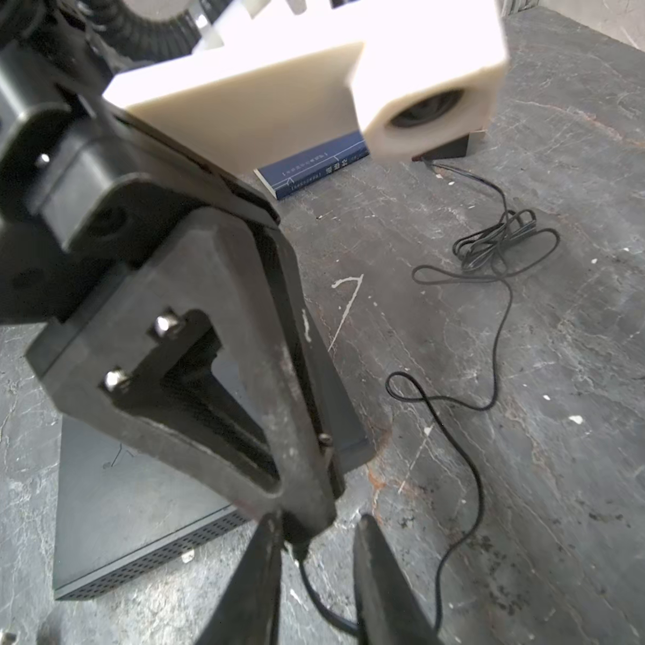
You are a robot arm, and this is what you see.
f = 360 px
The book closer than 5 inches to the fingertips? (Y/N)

N

